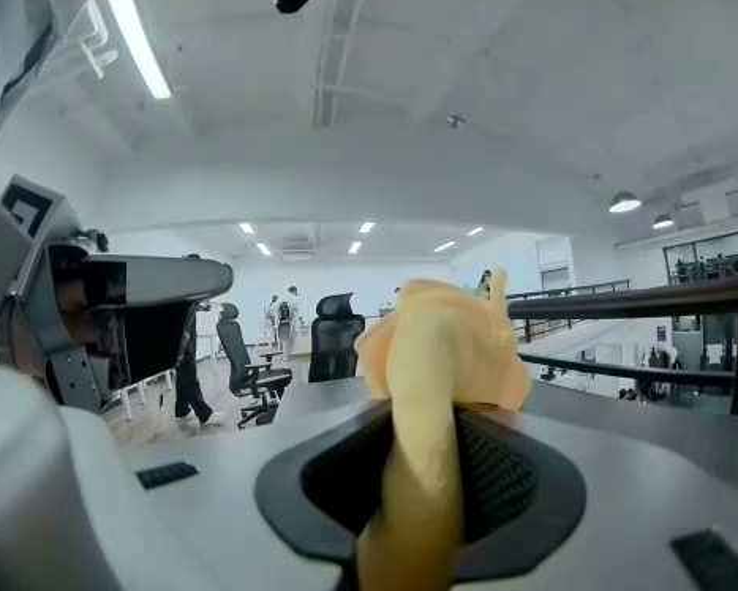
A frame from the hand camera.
Which of pixel (308, 346) and pixel (291, 217) is at the greater distance from the camera? Answer in a sentence.
Answer: Pixel (291, 217) is further away.
Which of pixel (307, 131) and pixel (482, 71) is at the greater distance from the camera? Answer in a sentence.
Answer: Pixel (307, 131) is further away.
At what distance from the camera does pixel (544, 81) appear? Answer in a sentence.
Answer: I'd estimate 1.72 m.
Looking at this photo, what's the depth of pixel (361, 147)? Tell me briefly.
Answer: Roughly 2.89 m.
